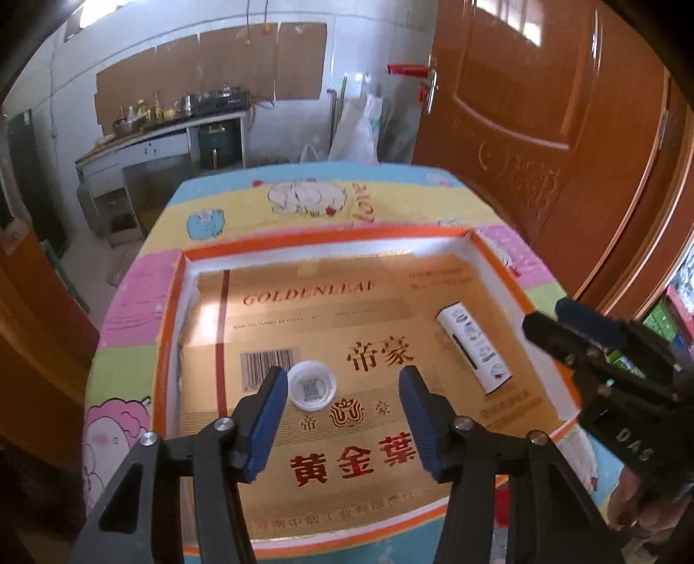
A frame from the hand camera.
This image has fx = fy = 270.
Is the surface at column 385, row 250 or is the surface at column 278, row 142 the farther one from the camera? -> When the surface at column 385, row 250 and the surface at column 278, row 142 are compared by camera distance, the farther is the surface at column 278, row 142.
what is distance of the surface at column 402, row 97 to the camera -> The surface at column 402, row 97 is at a depth of 131.6 cm.
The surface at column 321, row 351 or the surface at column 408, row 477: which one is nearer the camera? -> Between the surface at column 321, row 351 and the surface at column 408, row 477, the one that comes first in depth is the surface at column 408, row 477.
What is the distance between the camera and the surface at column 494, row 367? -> The estimated depth of the surface at column 494, row 367 from the camera is 17.6 cm.
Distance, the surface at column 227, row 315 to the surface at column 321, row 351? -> Straight-line distance, the surface at column 227, row 315 to the surface at column 321, row 351: 8.0 cm.
